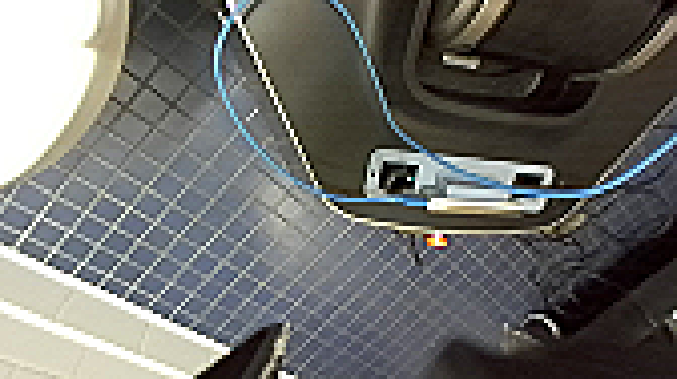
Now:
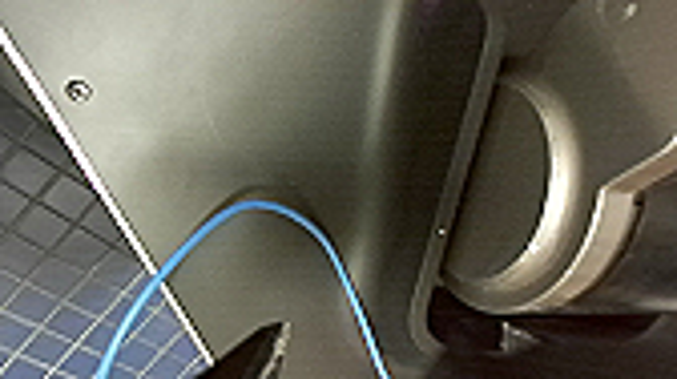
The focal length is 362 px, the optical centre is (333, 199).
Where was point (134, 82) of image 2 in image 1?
out of view
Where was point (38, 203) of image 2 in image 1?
hidden
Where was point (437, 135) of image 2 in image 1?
out of view
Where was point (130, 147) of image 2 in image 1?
out of view
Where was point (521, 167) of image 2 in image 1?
out of view
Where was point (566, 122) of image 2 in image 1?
out of view
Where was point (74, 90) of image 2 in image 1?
out of view
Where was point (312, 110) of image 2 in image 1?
out of view
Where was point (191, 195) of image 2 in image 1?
out of view
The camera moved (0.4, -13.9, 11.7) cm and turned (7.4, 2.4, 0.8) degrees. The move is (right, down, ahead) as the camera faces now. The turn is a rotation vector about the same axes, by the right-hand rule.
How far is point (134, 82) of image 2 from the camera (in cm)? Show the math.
In image 1: out of view, so can't triangulate
Estimated depth ~ 16.6 cm
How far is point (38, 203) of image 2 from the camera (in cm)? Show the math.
In image 1: hidden, so can't triangulate
Estimated depth ~ 44.7 cm
